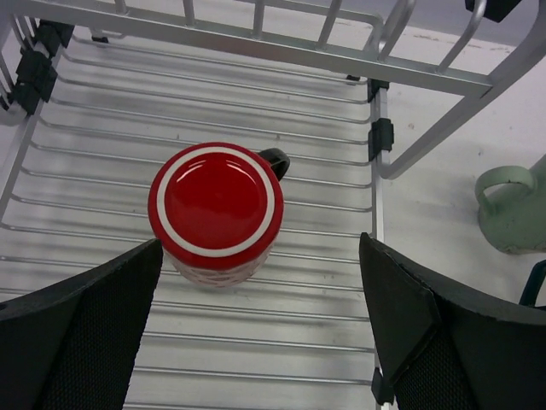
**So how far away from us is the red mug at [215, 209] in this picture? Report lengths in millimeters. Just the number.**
196

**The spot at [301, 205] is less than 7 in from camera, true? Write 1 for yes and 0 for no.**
0

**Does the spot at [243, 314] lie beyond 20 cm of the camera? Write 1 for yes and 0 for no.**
1

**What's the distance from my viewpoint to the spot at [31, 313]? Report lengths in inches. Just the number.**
2.9

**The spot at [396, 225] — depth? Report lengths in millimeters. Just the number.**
351

